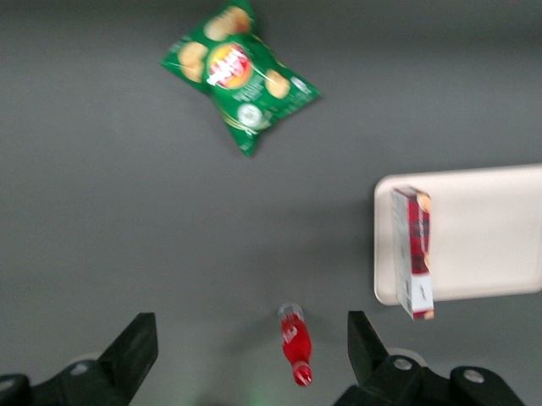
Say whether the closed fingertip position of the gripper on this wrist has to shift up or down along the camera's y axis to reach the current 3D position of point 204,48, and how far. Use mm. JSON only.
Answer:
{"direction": "up", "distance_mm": 295}

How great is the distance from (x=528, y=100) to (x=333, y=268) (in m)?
0.487

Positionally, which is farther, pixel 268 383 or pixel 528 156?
pixel 268 383

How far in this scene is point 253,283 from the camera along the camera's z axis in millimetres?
665

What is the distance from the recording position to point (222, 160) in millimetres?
604

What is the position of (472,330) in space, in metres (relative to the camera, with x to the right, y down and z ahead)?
(0.442, 0.273, 0.723)

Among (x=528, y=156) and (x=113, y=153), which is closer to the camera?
(x=113, y=153)

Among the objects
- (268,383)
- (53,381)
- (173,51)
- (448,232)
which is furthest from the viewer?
(268,383)

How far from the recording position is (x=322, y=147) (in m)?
0.610

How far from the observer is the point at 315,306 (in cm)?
68.6

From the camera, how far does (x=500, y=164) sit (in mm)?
639

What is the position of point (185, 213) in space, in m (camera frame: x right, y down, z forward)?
(-0.168, 0.012, 0.623)

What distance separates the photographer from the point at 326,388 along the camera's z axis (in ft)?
2.413

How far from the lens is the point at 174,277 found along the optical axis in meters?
0.653

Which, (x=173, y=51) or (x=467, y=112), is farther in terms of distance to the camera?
(x=467, y=112)

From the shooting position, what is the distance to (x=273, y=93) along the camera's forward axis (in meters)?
0.527

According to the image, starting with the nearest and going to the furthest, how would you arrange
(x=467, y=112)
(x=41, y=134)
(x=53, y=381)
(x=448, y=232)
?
(x=53, y=381), (x=41, y=134), (x=467, y=112), (x=448, y=232)

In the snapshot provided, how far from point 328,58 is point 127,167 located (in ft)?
1.342

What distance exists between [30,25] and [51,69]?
6.9 centimetres

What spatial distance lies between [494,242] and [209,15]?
701mm

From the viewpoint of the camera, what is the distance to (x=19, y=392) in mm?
96

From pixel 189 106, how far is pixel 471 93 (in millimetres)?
516

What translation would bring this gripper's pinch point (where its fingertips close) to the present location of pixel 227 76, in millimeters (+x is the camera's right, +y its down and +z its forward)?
(-59, -255, 342)

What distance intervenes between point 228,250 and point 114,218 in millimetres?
222

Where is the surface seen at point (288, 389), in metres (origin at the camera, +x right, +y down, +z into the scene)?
(0.033, 0.407, 0.730)

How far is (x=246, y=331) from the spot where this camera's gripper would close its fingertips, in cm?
56.9

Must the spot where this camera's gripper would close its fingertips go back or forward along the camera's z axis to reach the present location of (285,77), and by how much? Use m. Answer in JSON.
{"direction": "forward", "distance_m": 0.366}
